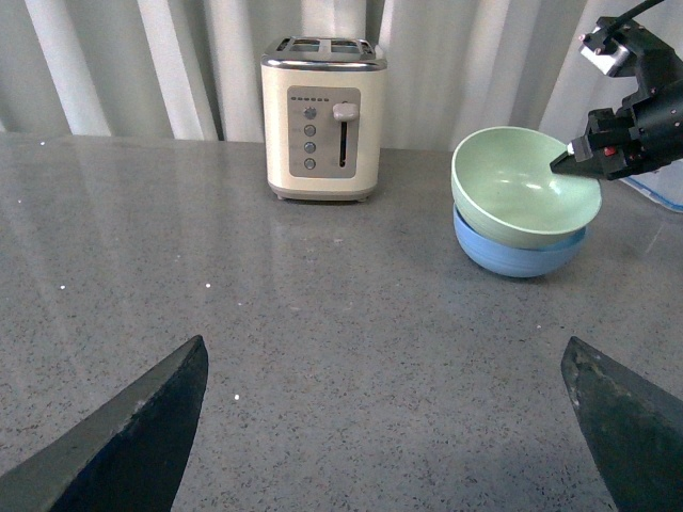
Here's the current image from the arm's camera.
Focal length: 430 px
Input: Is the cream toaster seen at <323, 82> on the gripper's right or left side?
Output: Left
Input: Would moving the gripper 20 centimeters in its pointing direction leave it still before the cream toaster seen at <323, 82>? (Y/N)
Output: Y
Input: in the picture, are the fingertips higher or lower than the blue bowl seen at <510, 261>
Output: Lower
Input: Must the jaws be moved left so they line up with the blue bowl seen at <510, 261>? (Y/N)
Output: N
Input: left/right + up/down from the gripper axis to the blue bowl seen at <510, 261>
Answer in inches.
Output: Right 6.2 inches / down 5.4 inches
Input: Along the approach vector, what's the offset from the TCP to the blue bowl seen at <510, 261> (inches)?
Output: 11.1 inches
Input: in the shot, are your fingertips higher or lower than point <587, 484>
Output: Higher
